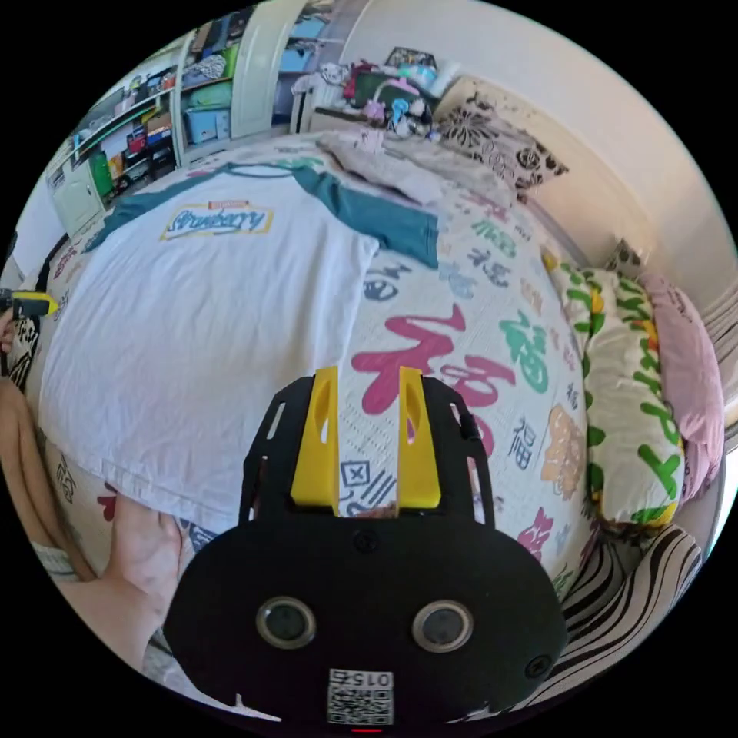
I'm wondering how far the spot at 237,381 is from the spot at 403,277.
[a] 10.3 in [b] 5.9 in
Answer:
[a]
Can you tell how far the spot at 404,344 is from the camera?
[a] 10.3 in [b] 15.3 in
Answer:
[a]
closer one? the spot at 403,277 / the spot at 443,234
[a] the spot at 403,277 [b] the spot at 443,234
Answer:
[a]
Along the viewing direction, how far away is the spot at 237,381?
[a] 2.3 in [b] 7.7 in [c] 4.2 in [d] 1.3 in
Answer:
[b]
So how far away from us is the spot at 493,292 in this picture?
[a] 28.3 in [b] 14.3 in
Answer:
[b]
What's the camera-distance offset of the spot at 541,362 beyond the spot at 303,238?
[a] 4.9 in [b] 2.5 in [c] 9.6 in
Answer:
[b]
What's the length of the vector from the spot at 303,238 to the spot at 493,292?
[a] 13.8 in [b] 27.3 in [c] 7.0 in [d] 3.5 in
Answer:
[a]
